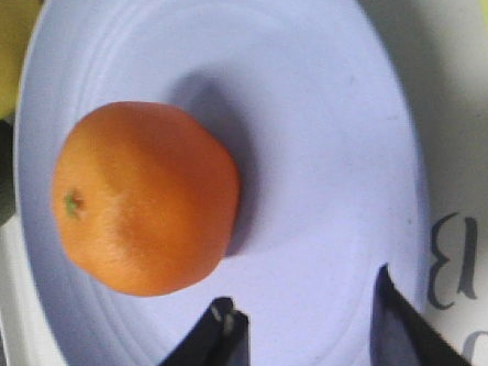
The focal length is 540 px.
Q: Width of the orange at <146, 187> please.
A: 7 cm
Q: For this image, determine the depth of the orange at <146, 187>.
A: 17 cm
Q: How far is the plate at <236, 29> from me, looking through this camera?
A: 22 cm
